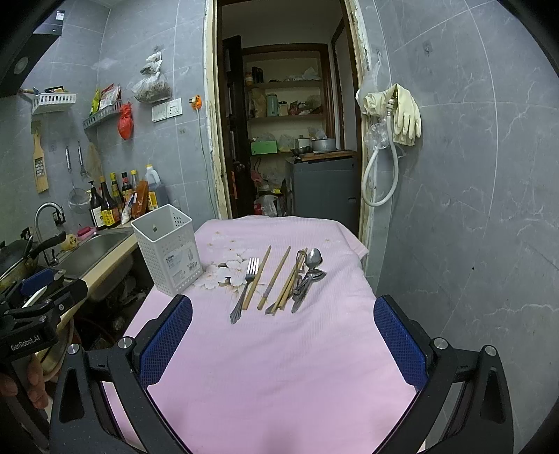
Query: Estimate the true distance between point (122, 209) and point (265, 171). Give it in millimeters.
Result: 1503 millimetres
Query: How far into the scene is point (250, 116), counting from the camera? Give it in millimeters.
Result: 1934 millimetres
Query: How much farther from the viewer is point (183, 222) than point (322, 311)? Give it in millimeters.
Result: 94 millimetres
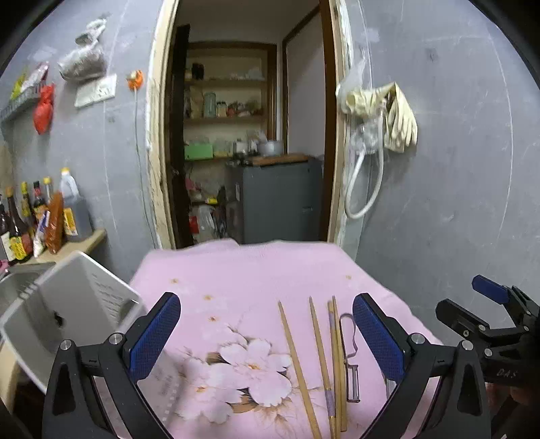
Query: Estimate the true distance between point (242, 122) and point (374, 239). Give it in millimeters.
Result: 1641 millimetres
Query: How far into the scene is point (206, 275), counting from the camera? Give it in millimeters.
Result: 370 millimetres
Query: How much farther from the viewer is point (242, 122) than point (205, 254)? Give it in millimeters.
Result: 1370 millimetres
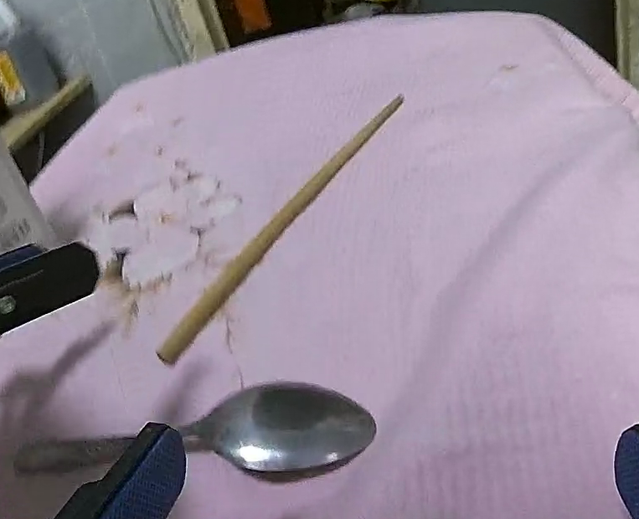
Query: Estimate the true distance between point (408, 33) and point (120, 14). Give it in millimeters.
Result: 578 millimetres
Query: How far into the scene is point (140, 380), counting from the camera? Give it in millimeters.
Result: 214 millimetres
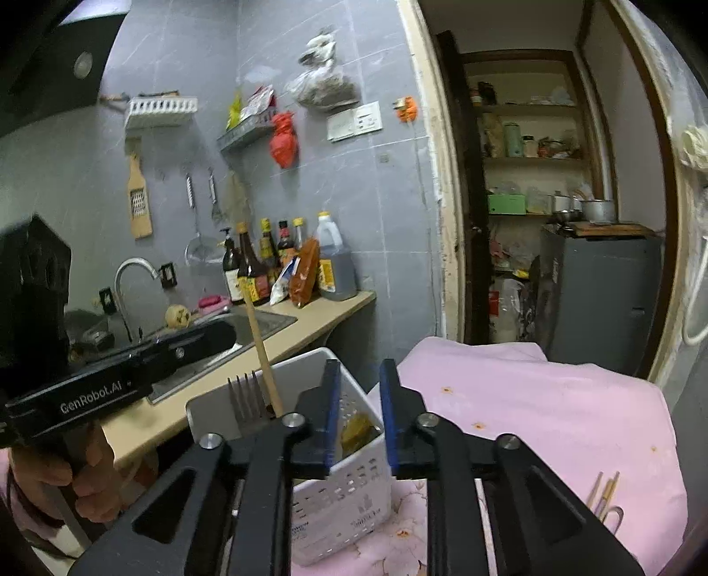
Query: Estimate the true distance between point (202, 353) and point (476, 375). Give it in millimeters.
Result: 355 millimetres
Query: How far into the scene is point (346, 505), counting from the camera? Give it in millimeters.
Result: 149 millimetres
